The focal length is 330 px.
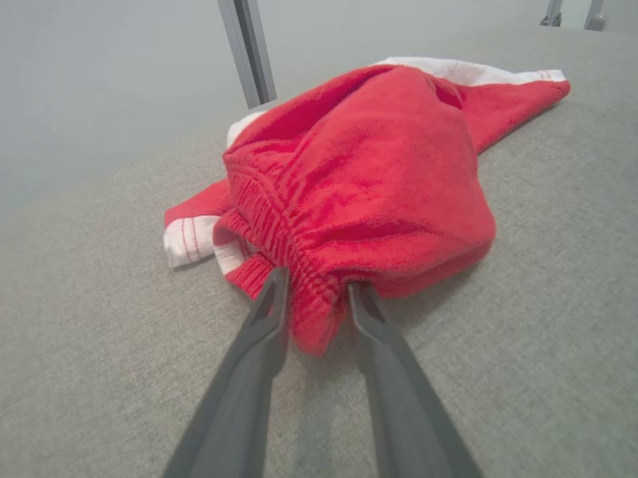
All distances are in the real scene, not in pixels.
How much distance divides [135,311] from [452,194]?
15.9 centimetres

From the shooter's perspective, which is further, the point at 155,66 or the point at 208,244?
the point at 155,66

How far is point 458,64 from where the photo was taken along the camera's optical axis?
0.246 m

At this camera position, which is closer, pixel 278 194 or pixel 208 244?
pixel 278 194

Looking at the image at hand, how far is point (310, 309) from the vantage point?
0.100m

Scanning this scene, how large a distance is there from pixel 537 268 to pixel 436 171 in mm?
79

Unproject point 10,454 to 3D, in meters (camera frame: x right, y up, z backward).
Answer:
(-0.123, -0.086, -0.120)

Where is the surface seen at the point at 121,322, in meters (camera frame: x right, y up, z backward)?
(-0.098, -0.041, -0.159)

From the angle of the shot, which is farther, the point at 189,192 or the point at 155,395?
the point at 189,192

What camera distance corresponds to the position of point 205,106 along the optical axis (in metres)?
0.628

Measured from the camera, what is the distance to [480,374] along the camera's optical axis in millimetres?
125

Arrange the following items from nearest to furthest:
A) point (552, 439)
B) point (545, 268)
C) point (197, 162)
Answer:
point (552, 439) → point (545, 268) → point (197, 162)

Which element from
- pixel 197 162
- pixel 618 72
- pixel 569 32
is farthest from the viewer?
pixel 569 32

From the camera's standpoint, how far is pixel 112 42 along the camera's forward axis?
1.657 feet

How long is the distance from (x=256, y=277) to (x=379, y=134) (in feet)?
0.252

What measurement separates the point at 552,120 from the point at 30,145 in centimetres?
68.1

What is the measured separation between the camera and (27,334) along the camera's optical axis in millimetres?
163

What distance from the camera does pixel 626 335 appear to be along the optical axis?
129mm

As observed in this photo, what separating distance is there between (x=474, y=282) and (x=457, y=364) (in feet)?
0.140

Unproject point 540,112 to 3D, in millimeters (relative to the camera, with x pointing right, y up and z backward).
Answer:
(175, 100, -254)

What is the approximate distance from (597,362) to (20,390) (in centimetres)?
24.9

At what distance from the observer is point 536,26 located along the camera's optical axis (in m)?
0.516

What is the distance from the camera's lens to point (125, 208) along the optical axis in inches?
9.46
